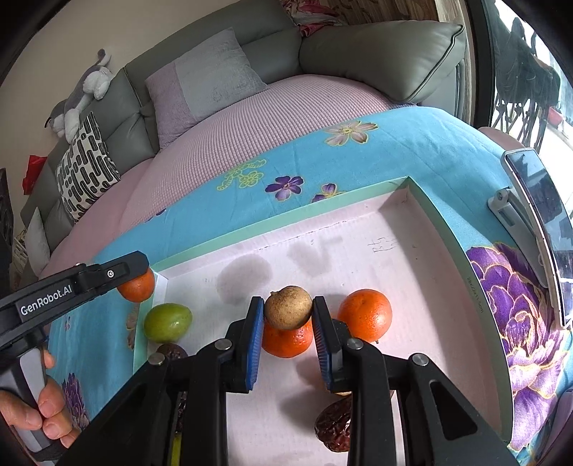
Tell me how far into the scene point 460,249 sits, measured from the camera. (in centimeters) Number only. 11.8
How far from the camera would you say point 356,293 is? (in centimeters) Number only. 13.3
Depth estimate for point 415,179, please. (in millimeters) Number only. 197
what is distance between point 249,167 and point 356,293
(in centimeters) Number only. 25.6
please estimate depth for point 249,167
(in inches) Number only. 12.4
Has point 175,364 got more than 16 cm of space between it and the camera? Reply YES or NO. NO
